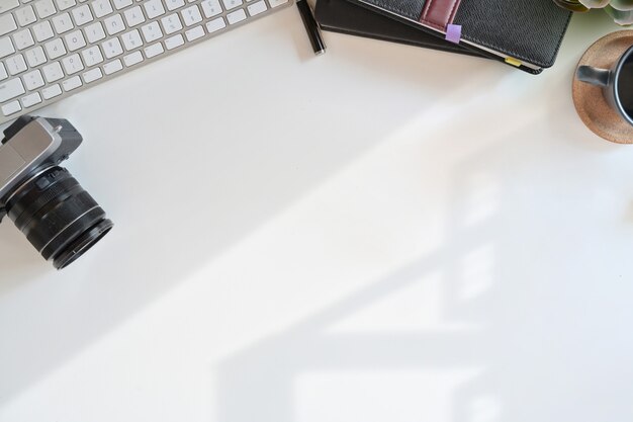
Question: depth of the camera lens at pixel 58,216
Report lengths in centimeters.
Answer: ~76.9 cm

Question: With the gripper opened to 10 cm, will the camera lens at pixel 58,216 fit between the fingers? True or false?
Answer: True

